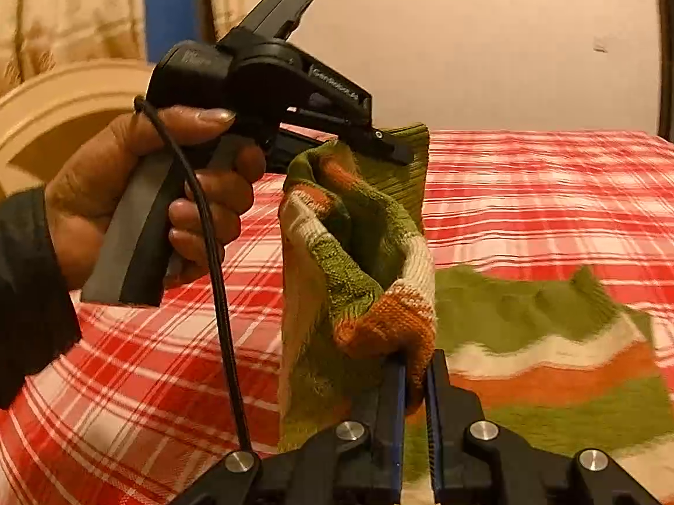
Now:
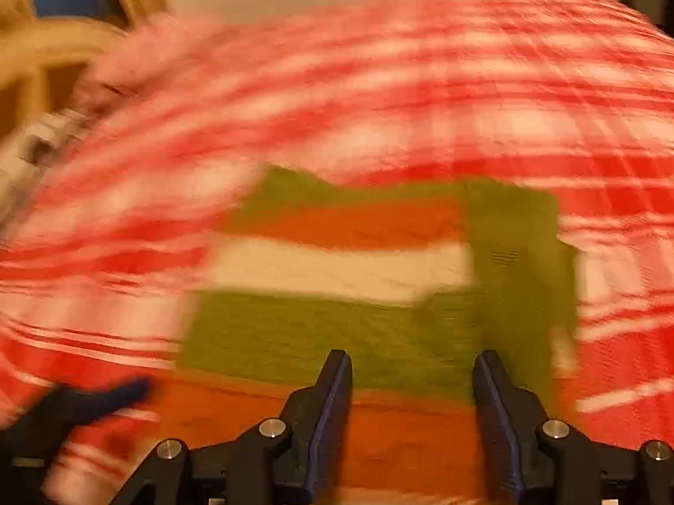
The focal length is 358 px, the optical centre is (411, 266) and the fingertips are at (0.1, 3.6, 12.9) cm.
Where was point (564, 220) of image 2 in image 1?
[634, 305]
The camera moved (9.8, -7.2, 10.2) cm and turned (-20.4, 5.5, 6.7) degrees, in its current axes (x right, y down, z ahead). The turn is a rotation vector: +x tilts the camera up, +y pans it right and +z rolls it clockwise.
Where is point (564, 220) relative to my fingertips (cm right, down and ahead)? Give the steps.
In image 1: (634, 305)
Lens distortion: too large to triangulate
Depth ≈ 22.9 cm
Right of the camera ≈ 10.5 cm
Down from the camera ≈ -3.2 cm
Offset = (right, down, depth) - fingertips = (10.5, -3.2, 22.9) - (0.1, 3.6, 12.9) = (10.4, -6.8, 10.0) cm
Is that point where the fingertips would close? no
